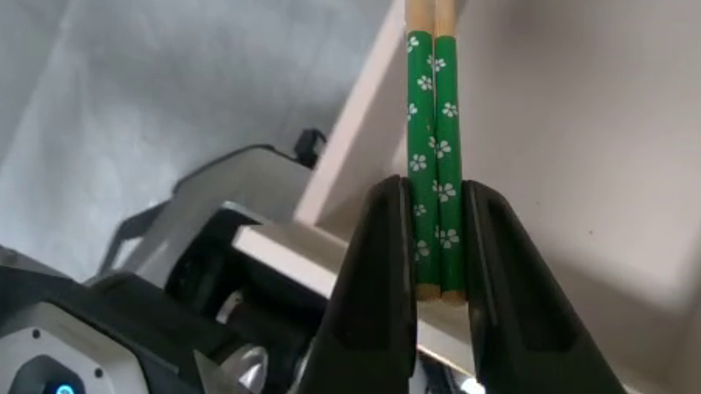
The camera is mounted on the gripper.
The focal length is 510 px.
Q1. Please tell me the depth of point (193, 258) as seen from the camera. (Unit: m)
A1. 0.733

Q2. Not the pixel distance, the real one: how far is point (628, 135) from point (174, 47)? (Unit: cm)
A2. 88.4

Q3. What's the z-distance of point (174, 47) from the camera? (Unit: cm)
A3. 105.2

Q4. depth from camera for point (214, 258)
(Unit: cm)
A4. 72.7

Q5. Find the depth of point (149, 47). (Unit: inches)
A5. 42.2

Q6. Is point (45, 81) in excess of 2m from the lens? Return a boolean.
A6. false

